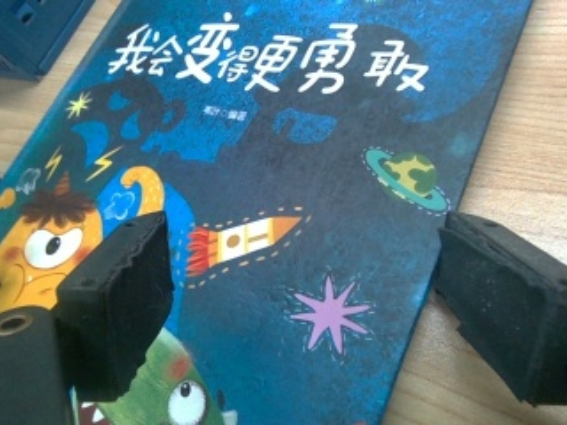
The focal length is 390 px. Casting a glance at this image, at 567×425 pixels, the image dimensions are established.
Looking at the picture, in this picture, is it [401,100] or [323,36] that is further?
[323,36]

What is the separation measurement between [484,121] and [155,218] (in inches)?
3.89

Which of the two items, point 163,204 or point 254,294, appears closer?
point 254,294

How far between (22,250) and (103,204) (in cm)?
4.8

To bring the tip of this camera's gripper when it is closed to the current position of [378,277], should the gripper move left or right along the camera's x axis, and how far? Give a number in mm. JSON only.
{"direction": "right", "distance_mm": 22}

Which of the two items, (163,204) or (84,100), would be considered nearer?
(163,204)

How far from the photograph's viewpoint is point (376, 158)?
0.125m

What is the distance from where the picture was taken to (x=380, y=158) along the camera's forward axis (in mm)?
124

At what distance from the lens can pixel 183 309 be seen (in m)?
0.127

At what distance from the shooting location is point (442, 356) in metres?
0.104

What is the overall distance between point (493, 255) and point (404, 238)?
0.037m

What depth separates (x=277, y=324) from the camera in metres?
0.114

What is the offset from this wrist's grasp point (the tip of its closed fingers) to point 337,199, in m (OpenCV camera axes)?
(0.012, -0.011, 0.011)

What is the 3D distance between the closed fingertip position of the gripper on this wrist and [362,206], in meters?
0.022

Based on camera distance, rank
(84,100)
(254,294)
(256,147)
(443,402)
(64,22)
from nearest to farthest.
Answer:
(443,402) → (254,294) → (256,147) → (84,100) → (64,22)

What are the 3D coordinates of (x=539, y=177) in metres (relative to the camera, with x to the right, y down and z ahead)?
(0.075, -0.010, 0.114)

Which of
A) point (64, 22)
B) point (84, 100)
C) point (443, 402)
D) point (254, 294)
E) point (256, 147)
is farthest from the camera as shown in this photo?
point (64, 22)

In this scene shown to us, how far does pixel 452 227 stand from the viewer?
8.7 centimetres

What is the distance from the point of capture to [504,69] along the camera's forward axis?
122mm

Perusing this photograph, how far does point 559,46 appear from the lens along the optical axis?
0.422 ft

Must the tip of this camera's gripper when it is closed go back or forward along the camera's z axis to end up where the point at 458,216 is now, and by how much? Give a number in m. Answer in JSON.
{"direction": "back", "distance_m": 0.025}

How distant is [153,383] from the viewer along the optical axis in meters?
0.120

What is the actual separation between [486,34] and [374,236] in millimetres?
79

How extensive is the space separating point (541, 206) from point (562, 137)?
0.024m

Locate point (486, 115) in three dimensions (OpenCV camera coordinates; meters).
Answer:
(0.061, -0.029, 0.117)

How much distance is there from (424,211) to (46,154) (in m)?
0.185

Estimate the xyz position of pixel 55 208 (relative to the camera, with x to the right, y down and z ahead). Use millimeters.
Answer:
(-105, -2, 174)
